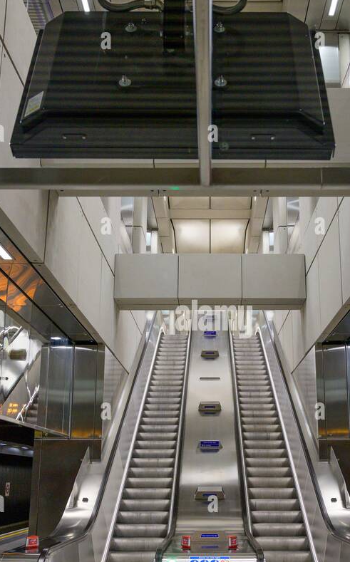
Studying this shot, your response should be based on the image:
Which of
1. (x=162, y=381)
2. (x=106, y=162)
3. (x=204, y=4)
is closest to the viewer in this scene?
(x=204, y=4)

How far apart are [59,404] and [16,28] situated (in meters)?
5.60

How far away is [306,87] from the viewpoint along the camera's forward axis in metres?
3.57

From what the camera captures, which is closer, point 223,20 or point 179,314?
point 223,20

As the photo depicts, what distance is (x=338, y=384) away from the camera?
9723mm

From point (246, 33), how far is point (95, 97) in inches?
38.7

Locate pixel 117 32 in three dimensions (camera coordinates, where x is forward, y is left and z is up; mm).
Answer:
(3744, 329, 1458)

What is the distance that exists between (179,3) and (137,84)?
0.48 metres

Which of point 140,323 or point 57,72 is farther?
point 140,323

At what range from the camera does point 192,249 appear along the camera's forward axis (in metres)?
28.3

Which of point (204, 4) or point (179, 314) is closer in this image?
point (204, 4)

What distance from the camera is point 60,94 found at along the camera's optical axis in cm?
368

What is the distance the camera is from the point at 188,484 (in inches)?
369

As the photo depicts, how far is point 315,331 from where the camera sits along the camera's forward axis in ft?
33.1

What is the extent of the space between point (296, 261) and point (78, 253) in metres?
4.60

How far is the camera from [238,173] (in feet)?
12.5

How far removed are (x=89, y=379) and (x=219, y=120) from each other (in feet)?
25.1

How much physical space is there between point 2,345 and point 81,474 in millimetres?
2981

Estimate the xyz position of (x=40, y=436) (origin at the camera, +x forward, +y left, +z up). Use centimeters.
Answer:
(894, 205, -237)

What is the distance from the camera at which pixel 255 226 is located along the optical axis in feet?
75.1

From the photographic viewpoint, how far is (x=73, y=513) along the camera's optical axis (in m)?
8.24

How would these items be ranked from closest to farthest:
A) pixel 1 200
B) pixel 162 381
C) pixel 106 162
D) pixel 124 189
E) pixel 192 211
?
1. pixel 124 189
2. pixel 1 200
3. pixel 106 162
4. pixel 162 381
5. pixel 192 211

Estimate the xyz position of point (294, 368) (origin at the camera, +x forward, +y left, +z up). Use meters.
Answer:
(12.30, -2.53, -1.86)
